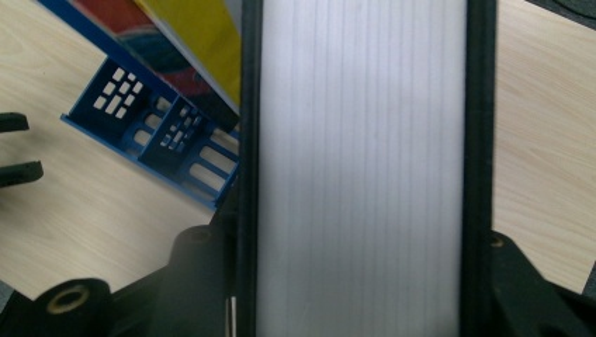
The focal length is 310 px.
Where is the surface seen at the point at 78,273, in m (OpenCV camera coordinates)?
(-0.260, 0.125, 0.359)

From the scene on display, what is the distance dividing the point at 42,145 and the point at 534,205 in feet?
1.953

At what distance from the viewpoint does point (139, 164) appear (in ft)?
0.895

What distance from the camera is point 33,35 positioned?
1.301ft

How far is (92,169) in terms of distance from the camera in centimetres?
37.2

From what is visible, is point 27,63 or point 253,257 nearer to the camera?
point 253,257

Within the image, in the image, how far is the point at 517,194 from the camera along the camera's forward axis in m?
0.348

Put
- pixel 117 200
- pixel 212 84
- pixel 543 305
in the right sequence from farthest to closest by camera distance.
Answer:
pixel 117 200 > pixel 212 84 > pixel 543 305

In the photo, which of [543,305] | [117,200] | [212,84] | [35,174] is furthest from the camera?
[117,200]

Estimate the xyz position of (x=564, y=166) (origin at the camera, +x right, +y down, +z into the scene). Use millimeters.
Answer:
(308, -2, 349)

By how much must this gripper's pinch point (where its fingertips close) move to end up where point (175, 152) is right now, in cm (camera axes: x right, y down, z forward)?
(-14.3, -2.4, 22.3)

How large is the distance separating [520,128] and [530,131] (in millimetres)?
12

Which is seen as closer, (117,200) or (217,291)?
(217,291)

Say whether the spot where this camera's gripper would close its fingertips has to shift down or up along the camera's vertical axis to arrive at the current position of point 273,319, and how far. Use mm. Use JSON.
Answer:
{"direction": "down", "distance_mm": 24}

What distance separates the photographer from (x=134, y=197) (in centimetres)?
36.6

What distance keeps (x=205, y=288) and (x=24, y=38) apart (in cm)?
51.3

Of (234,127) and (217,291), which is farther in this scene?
(234,127)

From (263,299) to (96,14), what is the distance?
0.554 ft

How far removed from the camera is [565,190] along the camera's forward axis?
346mm

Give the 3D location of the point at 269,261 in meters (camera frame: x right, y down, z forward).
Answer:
(-0.006, 0.019, 0.061)

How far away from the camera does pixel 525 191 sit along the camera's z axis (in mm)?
348

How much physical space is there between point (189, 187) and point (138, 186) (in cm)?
6.7

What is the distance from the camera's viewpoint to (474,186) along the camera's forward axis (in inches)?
2.24

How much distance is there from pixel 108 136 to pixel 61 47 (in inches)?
6.39

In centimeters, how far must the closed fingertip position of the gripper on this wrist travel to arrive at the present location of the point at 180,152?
27.4

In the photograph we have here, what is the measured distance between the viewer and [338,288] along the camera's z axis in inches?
2.37

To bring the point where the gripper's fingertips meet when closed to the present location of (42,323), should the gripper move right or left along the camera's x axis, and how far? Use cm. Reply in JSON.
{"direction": "left", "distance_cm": 5.5}
